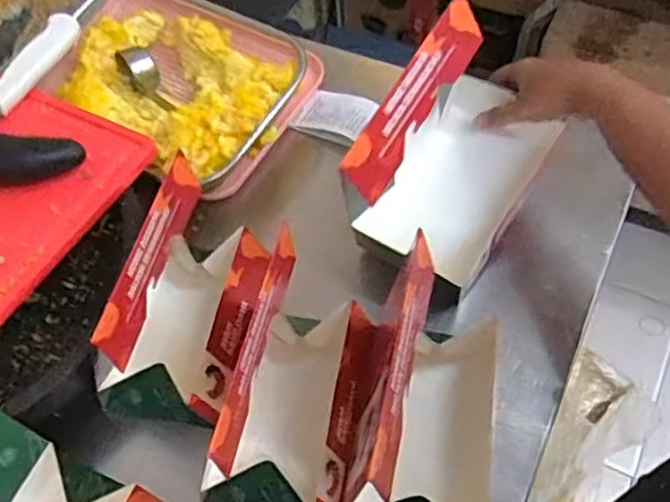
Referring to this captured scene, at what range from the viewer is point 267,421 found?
55.5 cm

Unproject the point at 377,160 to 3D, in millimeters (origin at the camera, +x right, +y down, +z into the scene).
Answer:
(31, -67, 504)

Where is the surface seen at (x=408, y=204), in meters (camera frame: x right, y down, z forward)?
(0.072, -0.045, 0.665)

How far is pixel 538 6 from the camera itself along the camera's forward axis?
130.3 centimetres

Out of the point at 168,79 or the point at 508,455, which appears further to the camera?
the point at 168,79

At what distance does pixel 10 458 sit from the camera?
48.1 centimetres

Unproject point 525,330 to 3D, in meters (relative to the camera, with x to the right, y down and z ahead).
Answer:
(0.166, 0.070, 0.588)

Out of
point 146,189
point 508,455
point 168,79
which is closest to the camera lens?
point 508,455

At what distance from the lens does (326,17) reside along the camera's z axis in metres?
1.259

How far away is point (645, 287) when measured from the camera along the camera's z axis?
1446 mm

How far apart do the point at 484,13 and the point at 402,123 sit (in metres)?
0.959

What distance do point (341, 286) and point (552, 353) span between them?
20.0 centimetres

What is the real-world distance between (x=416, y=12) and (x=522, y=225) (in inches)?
36.54

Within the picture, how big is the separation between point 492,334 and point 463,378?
4.7cm

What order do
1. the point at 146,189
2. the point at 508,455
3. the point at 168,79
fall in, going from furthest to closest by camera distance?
the point at 168,79 → the point at 146,189 → the point at 508,455

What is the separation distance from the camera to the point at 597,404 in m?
0.819

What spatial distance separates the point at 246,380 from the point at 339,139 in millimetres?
334

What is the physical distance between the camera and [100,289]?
590 mm

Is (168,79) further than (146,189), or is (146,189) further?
(168,79)

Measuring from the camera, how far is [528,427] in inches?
21.48

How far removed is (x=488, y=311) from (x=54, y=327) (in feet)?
1.245

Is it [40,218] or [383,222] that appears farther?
[383,222]

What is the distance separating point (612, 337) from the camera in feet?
4.766
